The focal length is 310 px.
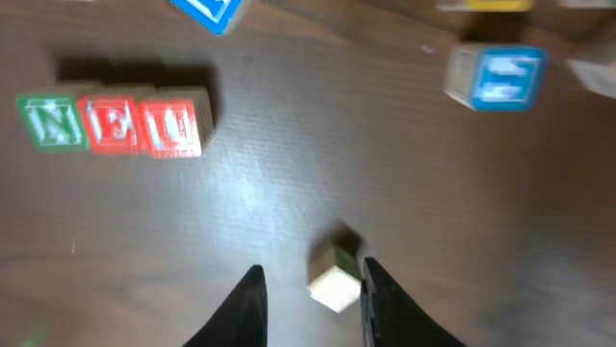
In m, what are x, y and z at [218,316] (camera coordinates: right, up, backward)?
(-0.018, -0.030, -0.065)

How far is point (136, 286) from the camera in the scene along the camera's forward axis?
10.31 inches

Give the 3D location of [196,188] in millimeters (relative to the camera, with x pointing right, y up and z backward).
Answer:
(-76, -11, -218)

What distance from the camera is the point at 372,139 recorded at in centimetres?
20.3

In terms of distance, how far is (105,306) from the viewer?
0.892 feet

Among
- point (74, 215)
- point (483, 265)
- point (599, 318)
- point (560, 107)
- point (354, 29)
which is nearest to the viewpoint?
point (354, 29)

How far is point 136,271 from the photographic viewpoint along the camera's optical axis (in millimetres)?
254

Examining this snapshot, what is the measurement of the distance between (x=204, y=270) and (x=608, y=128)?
0.305 metres

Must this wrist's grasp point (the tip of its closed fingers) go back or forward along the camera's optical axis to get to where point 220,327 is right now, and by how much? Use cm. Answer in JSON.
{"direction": "back", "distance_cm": 3.4}

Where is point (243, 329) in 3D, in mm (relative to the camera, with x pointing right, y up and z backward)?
(-13, -33, -65)

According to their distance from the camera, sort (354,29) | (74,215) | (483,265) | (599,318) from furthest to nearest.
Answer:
1. (599,318)
2. (483,265)
3. (74,215)
4. (354,29)

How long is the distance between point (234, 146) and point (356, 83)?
0.087 meters

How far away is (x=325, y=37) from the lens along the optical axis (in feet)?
0.573

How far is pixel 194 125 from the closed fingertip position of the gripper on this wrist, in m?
0.110

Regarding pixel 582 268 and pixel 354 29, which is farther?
pixel 582 268

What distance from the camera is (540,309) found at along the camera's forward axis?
280 millimetres

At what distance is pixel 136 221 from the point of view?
0.757 ft

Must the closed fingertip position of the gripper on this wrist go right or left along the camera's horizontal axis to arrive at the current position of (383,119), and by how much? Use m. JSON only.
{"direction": "right", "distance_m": 0.050}

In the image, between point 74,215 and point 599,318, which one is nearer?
point 74,215

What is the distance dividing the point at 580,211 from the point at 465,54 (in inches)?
6.49

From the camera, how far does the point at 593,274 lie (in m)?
0.261

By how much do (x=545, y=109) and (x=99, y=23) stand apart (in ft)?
0.882

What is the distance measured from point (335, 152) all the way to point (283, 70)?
0.203 ft

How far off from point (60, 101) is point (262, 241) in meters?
0.153

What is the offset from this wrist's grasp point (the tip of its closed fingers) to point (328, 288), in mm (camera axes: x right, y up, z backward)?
(17, -50, -132)

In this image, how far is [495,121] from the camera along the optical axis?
0.199 m

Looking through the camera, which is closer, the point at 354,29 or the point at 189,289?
the point at 354,29
